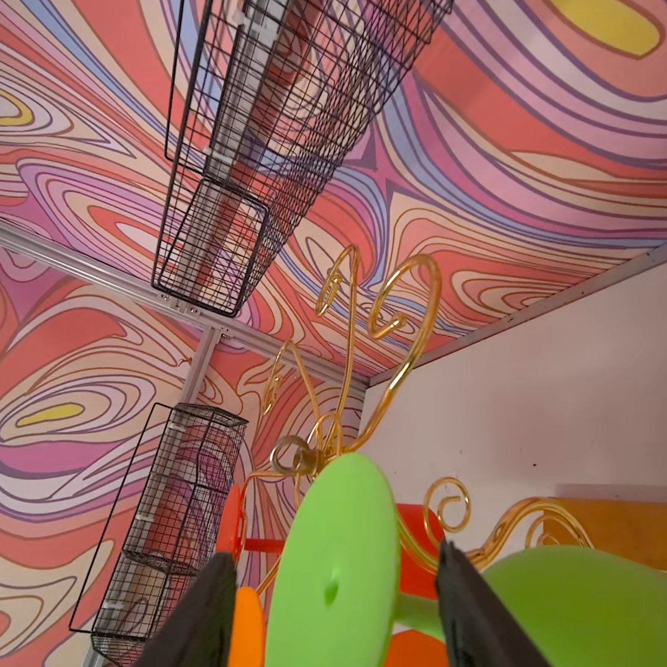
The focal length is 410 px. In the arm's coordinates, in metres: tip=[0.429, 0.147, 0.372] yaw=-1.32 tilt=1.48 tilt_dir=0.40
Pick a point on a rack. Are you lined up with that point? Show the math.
Rack: at (309, 46)
Going straight down, the gripper lands at: (387, 589)
Error right in the image ~ 0.056 m (as if seen from straight overhead; perspective puts the point's pixel left of the landing spot)
Error up in the image ~ 0.384 m
Image right, in the arm's axes = (cos(yaw), sin(yaw)) = (cos(-1.32), sin(-1.32)) = (0.248, -0.969)
Image up, in the arm's axes = (-sin(yaw), cos(yaw)) = (0.969, 0.248)
Move = error right * image right + error up * image up = 0.056 * (0.248, -0.969) + 0.384 * (0.969, 0.248) = (0.386, 0.041) m
Goal = tip + move = (0.429, 0.147) + (0.386, 0.041) = (0.815, 0.188) m
Length of the move = sqrt(0.386**2 + 0.041**2) = 0.388 m
Lined up (within 0.02 m)? 0.388 >= 0.02, so no
